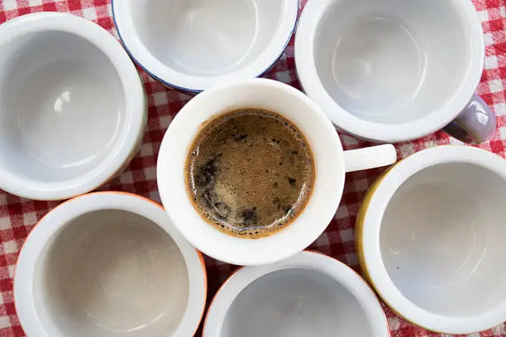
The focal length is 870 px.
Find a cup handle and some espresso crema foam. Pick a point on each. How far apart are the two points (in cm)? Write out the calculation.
Cup handle: pixel (473, 122), depth ≈ 32.0 cm
Espresso crema foam: pixel (250, 173), depth ≈ 31.3 cm
Gap in the image plane ≈ 8.5 cm
Depth gap = 32.0 − 31.3 = 0.7 cm
Total distance = √(gap in the image plane² + depth gap²) = √(8.5² + 0.7²) = 8.5 cm
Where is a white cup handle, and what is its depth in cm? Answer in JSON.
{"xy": [369, 158], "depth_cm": 28.9}
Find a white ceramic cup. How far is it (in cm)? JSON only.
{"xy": [316, 141], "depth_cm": 29.9}
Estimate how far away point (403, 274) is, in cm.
33.7
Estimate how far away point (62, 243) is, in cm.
32.6
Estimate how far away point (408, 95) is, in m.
0.342
